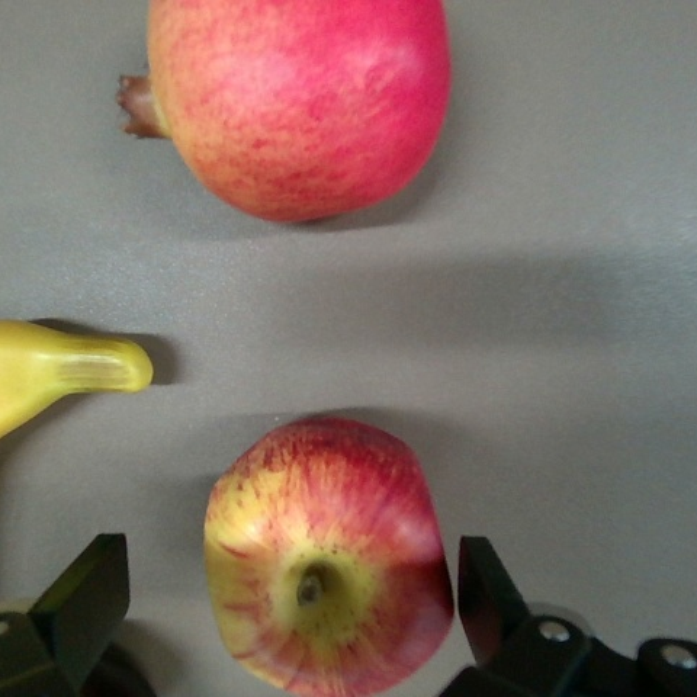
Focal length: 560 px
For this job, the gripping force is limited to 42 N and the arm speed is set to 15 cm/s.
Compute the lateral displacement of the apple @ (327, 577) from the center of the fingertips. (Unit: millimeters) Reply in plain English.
Something like 10 millimeters right.

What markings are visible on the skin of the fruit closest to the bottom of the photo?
Red streaks over yellow.

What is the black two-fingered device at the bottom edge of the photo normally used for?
Grasping and holding objects.

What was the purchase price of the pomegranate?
The photo cannot show that.

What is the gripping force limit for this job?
The gripping force limit is 42 N.

